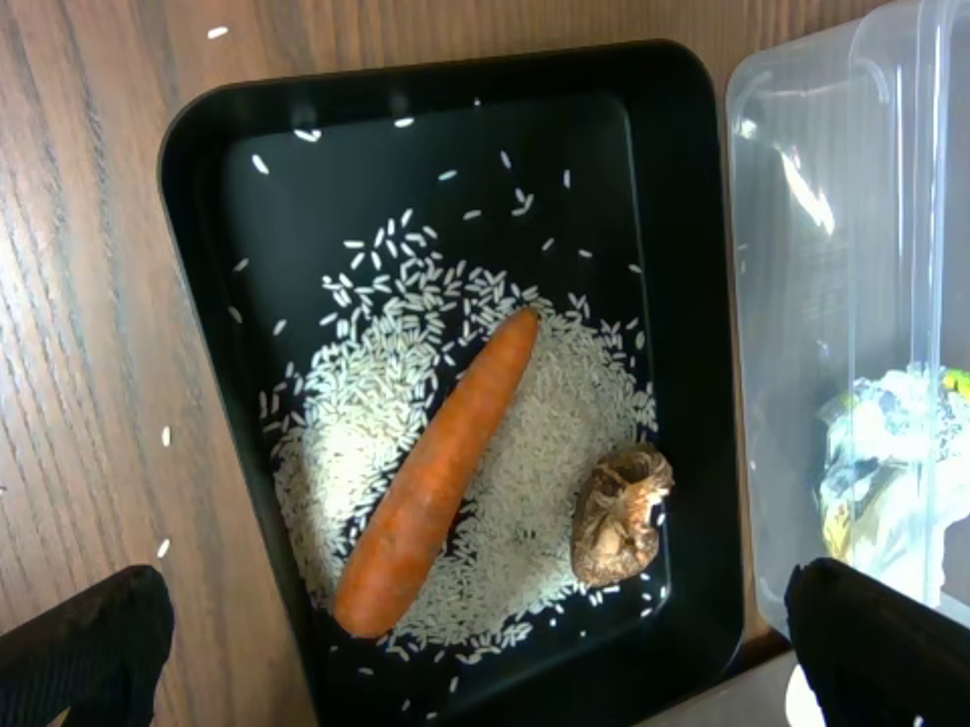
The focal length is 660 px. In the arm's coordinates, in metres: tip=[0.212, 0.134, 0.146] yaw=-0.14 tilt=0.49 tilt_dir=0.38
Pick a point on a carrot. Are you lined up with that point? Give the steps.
Carrot: at (399, 548)
Where the gripper would land: (294, 374)
Offset right in the image ≈ 0.030 m
Offset up in the image ≈ -0.061 m
Image right, in the arm's axes = (cos(yaw), sin(yaw)) = (cos(-0.14), sin(-0.14)) = (0.990, -0.140)
Image up, in the arm's axes = (-sin(yaw), cos(yaw)) = (0.140, 0.990)
Move = offset right × image right + offset up × image up = 0.030 × (0.990, -0.140) + (-0.061) × (0.140, 0.990) = (0.021, -0.065) m
Goal = tip + move = (0.212, 0.134) + (0.021, -0.065) = (0.233, 0.069) m
Length of the move = √(0.021² + (-0.065)²) = 0.068 m
Lined up (within 0.02 m)? 0.068 ≥ 0.02, so no
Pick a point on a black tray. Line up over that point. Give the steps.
Black tray: at (601, 112)
Where the gripper would land: (294, 374)
Offset right in the image ≈ 0.122 m
Offset up in the image ≈ 0.096 m
Image right, in the arm's axes = (cos(yaw), sin(yaw)) = (cos(-0.14), sin(-0.14)) = (0.990, -0.140)
Image up, in the arm's axes = (-sin(yaw), cos(yaw)) = (0.140, 0.990)
Move = offset right × image right + offset up × image up = 0.122 × (0.990, -0.140) + 0.096 × (0.140, 0.990) = (0.134, 0.078) m
Goal = tip + move = (0.212, 0.134) + (0.134, 0.078) = (0.346, 0.212) m
Length of the move = √(0.134² + 0.078²) = 0.155 m
Lined up already (within 0.02 m)? 0.155 ≥ 0.02, so no
